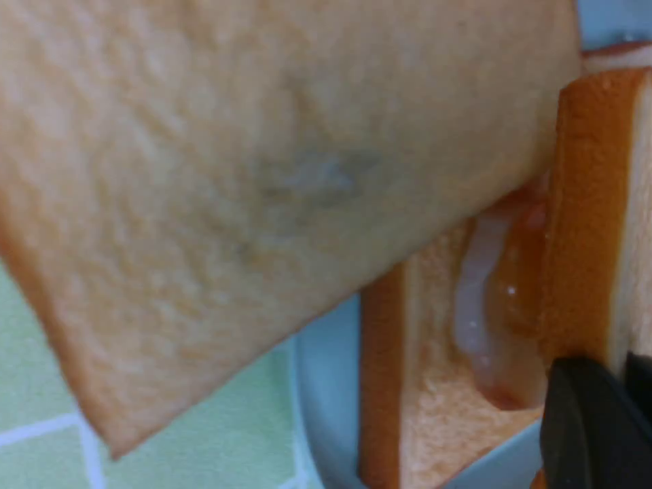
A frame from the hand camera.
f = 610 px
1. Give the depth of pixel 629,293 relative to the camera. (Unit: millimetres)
105 mm
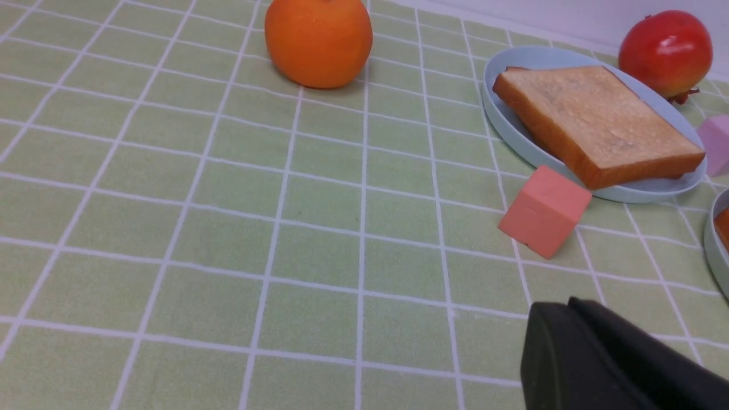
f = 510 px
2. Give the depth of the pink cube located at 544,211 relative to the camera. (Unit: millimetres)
290 mm
